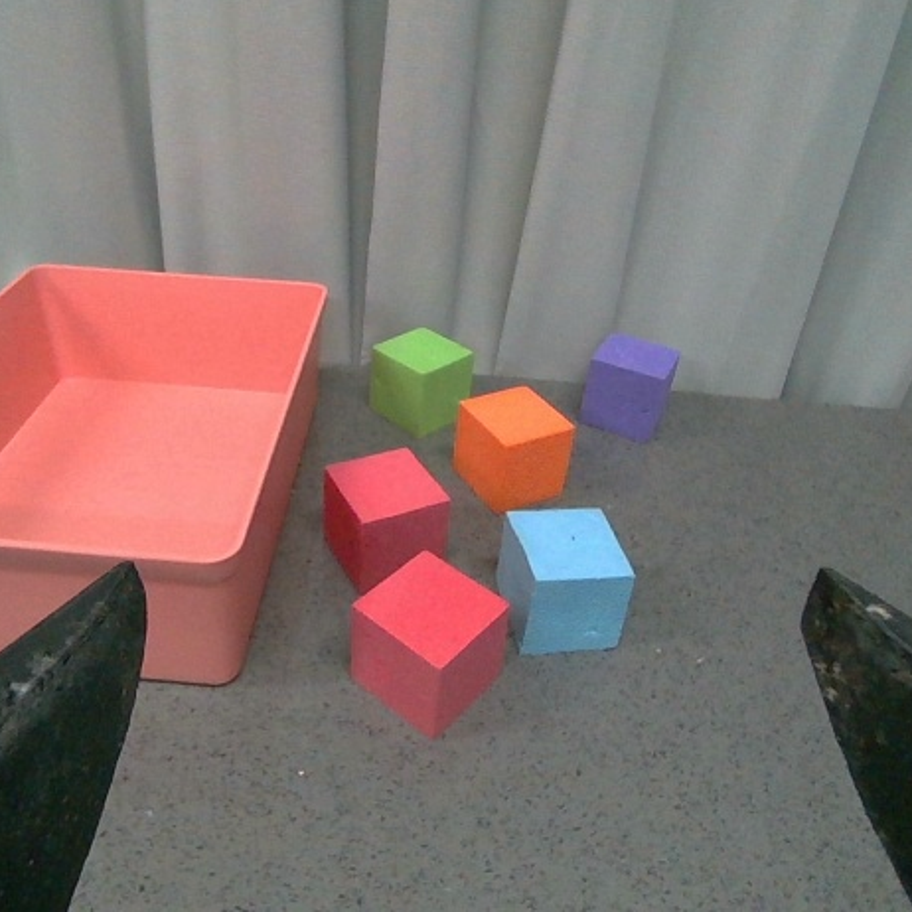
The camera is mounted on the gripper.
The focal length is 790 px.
How far should the end effector advance along its axis to be level with the red cube at (429, 626)?
=> The red cube at (429, 626) is 21.9 centimetres ahead.
camera view, up or down, to get the fingers pointed at the red cube at (429, 626)
=> Down, toward the red cube at (429, 626).
